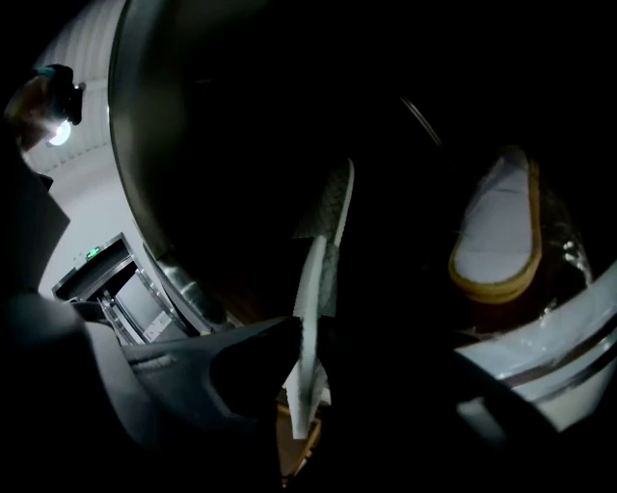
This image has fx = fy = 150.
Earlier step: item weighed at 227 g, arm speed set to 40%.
<question>How far does the camera sit from the thin white slipper near (x=313, y=290) in metres?</question>
<answer>~0.105 meters</answer>
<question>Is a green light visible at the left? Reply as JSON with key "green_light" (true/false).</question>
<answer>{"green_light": true}</answer>
<question>Calculate the distance from pixel (x=302, y=296) to the thin white slipper near (x=313, y=290). Measure in metres.</question>
<answer>~0.011 meters</answer>
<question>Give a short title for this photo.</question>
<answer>Dark wrist-camera view with a pale sole</answer>
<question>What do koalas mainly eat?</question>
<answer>Eucalyptus leaves</answer>
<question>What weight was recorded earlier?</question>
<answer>The recorded weight was 227 g.</answer>
<question>How far do you reckon pixel (x=317, y=255) is from pixel (x=321, y=294) in metres?</question>
<answer>~0.030 meters</answer>
<question>From where this photo was taken, how far away is pixel (x=302, y=296) in metres?</question>
<answer>~0.109 meters</answer>
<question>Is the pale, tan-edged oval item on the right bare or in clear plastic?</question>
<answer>It appears to be in clear plastic.</answer>
